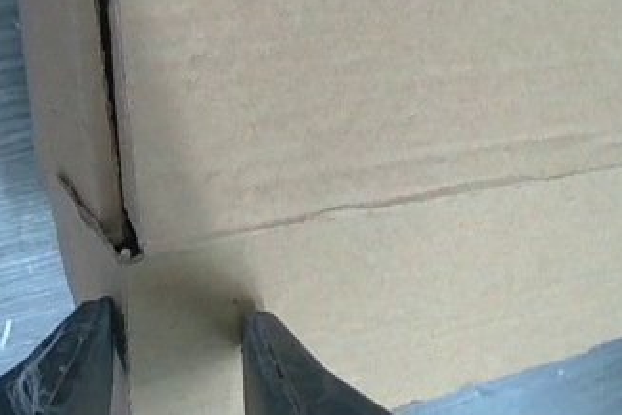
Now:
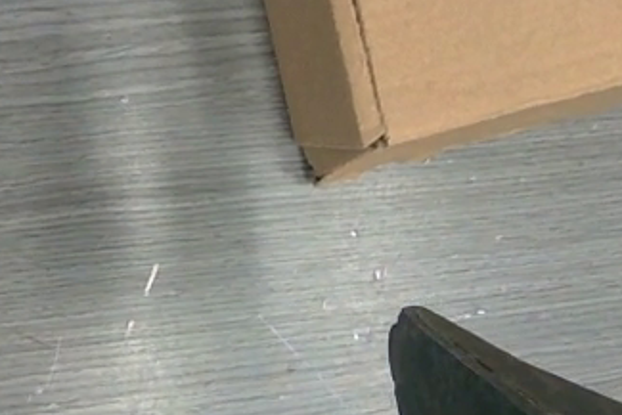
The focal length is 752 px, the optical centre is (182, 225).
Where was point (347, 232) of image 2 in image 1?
hidden
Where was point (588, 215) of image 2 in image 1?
hidden
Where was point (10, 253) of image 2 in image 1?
out of view
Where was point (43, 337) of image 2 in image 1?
out of view
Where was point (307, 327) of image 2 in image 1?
hidden
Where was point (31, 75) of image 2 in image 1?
out of view
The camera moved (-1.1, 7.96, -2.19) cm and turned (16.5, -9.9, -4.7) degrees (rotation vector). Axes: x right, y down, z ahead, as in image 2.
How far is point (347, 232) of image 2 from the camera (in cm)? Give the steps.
Same point in image 1: hidden, so can't triangulate
Depth by eye ≈ 25.2 cm
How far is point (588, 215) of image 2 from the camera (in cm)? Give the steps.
Same point in image 1: hidden, so can't triangulate
Depth by eye ≈ 26.6 cm
